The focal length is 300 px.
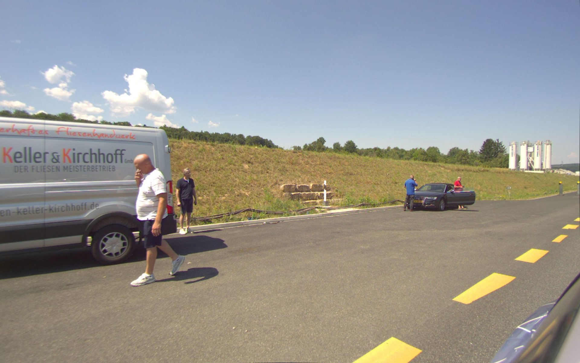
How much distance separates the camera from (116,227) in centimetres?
542

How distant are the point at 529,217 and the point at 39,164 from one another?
1541 cm

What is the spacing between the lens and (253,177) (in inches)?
582

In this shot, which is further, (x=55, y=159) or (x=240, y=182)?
(x=240, y=182)

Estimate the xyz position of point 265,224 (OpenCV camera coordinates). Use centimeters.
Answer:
(-70, 151, 1011)

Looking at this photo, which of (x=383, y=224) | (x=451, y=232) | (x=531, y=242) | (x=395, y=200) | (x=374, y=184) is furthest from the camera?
(x=374, y=184)

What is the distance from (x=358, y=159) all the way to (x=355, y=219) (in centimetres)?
1224

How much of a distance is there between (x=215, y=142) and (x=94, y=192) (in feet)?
36.5

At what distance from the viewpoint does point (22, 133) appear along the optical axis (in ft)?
15.6

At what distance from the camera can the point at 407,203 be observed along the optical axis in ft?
49.8

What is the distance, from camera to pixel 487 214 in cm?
1316

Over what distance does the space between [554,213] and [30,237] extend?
60.7 ft

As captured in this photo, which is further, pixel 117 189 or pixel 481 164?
pixel 481 164

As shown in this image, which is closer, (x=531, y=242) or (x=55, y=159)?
(x=55, y=159)

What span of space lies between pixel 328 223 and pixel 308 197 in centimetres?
603

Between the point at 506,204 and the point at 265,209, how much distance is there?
15312 millimetres

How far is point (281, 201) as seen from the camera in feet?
43.3

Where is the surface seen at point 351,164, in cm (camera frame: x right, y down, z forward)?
(476, -95, 2171)

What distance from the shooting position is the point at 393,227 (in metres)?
9.69

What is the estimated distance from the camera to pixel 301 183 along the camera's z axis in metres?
16.3

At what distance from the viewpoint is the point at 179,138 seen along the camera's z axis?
48.7 feet

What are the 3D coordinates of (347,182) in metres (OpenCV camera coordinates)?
(3.88, 0.27, 18.88)

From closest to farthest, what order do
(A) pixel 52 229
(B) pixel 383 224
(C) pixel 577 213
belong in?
(A) pixel 52 229, (B) pixel 383 224, (C) pixel 577 213
